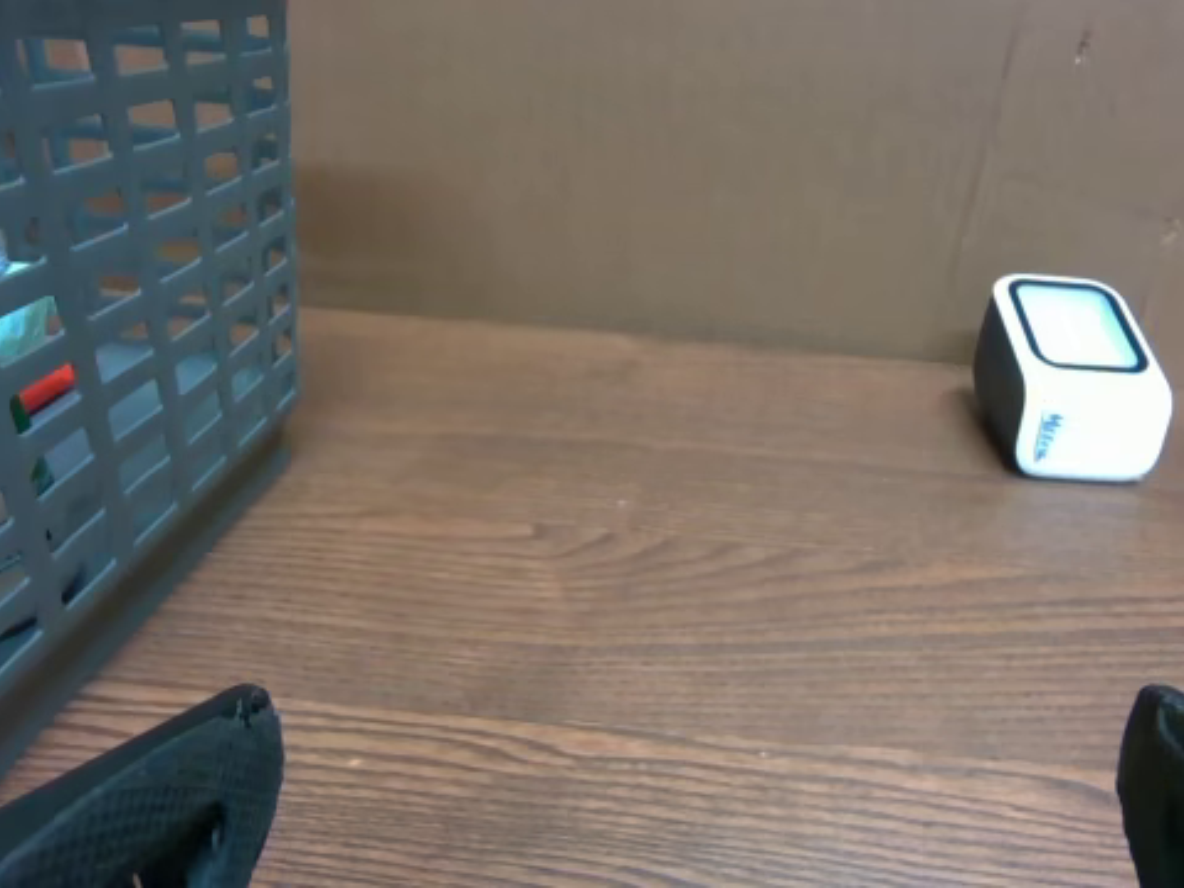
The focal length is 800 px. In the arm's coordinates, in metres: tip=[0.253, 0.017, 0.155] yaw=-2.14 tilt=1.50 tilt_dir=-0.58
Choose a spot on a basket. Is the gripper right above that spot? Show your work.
Basket: pixel (30, 292)
Spot straight below the gripper: below the image
Offset right in the image ≈ -0.189 m
Offset up in the image ≈ 0.157 m
Image right, in the arm's axes = (cos(yaw), sin(yaw)) = (cos(-2.14), sin(-2.14)) = (-0.539, -0.842)
Image up, in the arm's axes = (-sin(yaw), cos(yaw)) = (0.842, -0.539)
Move = offset right × image right + offset up × image up = -0.189 × (-0.539, -0.842) + 0.157 × (0.842, -0.539) = (0.234, 0.075) m
Target = tip + move = (0.253, 0.017) + (0.234, 0.075) = (0.487, 0.092) m
Length of the move = √(0.234² + 0.075²) = 0.246 m
Lined up (within 0.02 m)? 0.246 ≥ 0.02, so no
